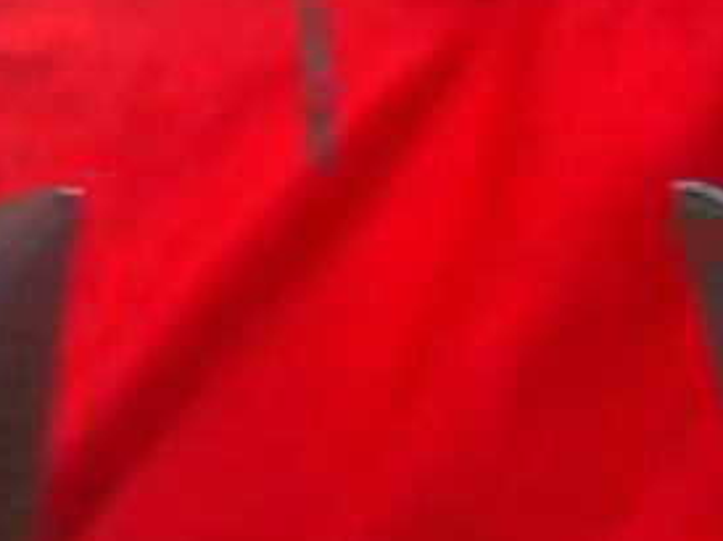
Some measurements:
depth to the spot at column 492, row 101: 21.1 cm
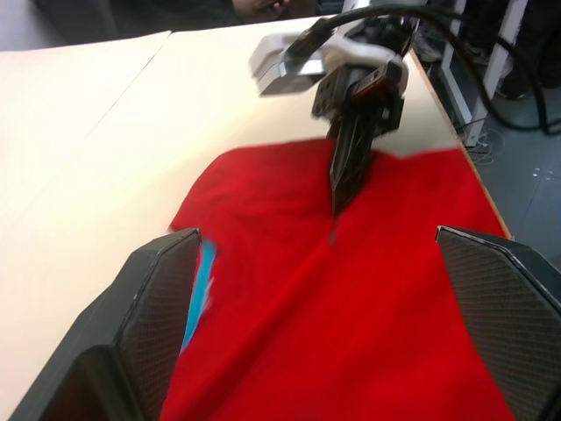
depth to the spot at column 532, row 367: 6.4 cm
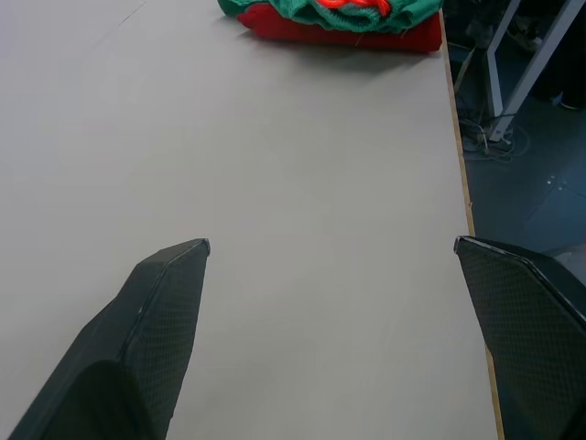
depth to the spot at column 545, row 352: 6.5 cm
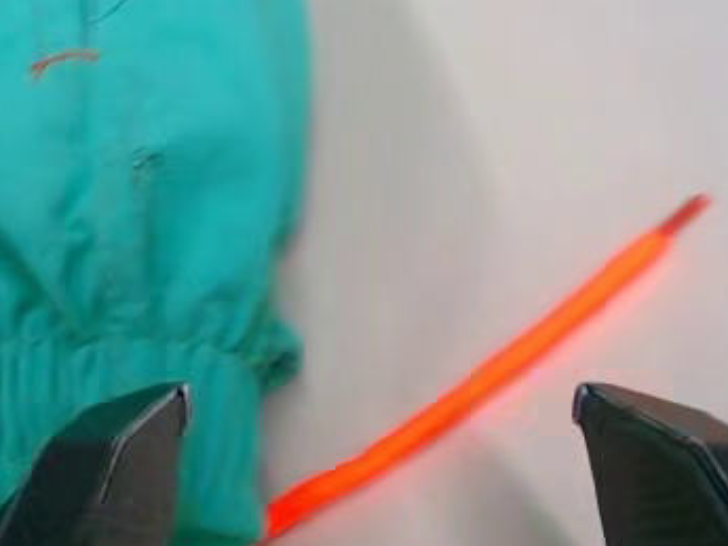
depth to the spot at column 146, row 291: 12.5 cm
